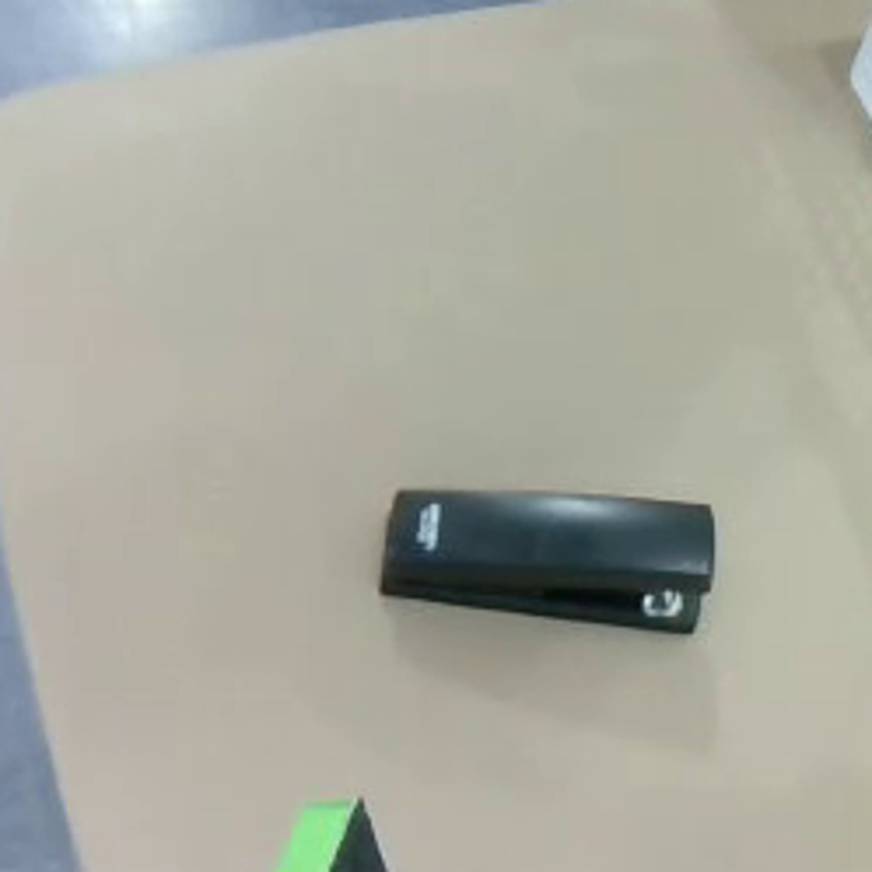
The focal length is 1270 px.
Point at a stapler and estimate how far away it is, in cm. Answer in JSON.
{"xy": [548, 558], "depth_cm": 42.7}
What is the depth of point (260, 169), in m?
0.515
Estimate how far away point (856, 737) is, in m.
0.479
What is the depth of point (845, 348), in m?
0.551
